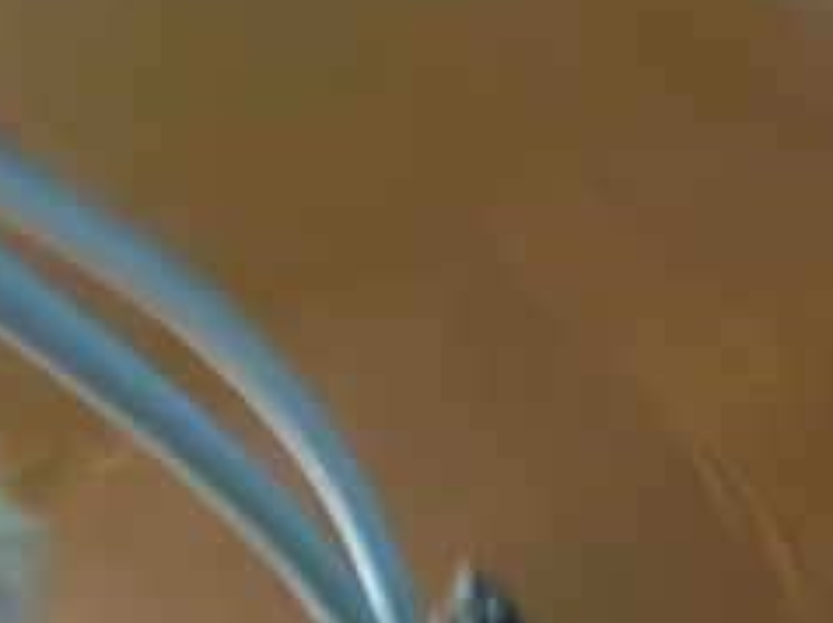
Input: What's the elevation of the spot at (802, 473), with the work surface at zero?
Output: 0.0 cm
